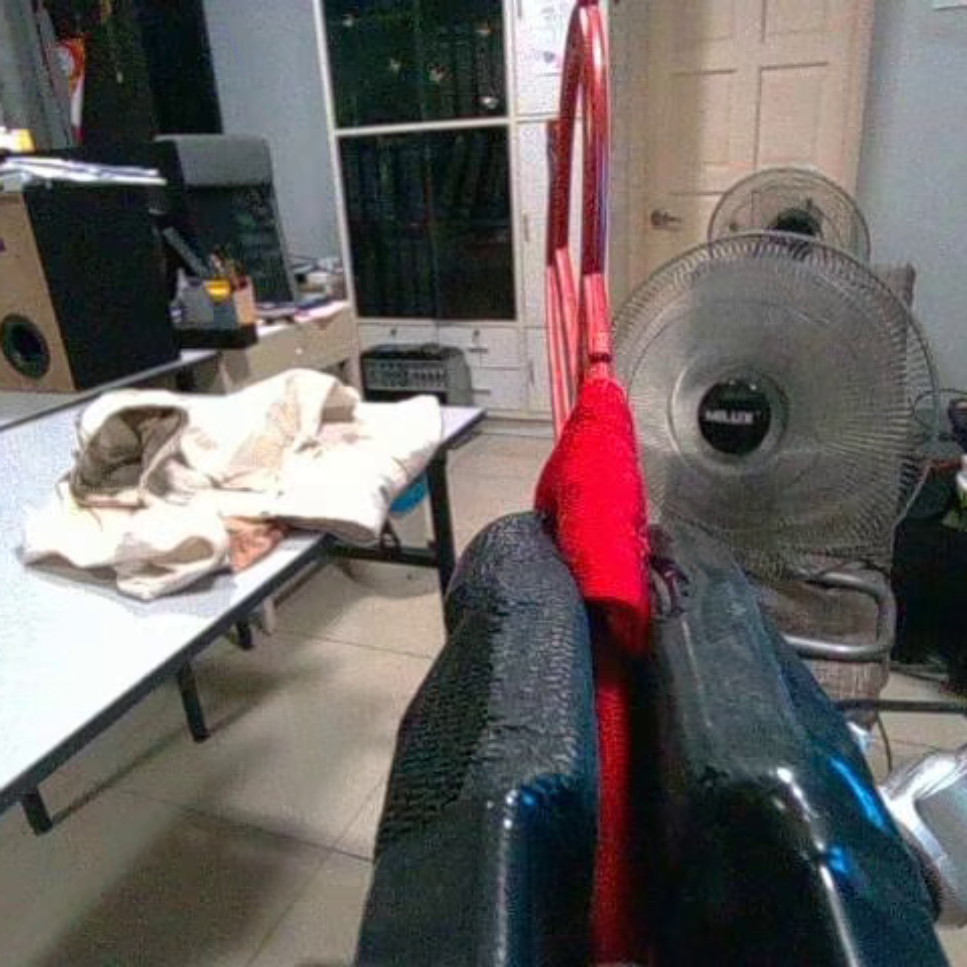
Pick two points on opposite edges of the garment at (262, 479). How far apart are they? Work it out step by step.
True size ≈ 40.6 cm
Opposite edges: (47, 504), (427, 460)
Size in the image = sqrt((427 - 47)^2 + (504 - 460)^2) = 383 px
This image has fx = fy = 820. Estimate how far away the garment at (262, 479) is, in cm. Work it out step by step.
Distance from the camera = focal length * true size / size in the image = 820 * 40.6 / 383 = 86.9 cm
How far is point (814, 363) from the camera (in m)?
1.01
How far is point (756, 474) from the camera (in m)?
1.07
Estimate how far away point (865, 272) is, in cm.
96.6
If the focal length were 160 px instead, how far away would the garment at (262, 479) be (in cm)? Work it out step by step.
Distance from the camera = focal length * true size / size in the image = 160 * 40.6 / 383 = 17.0 cm
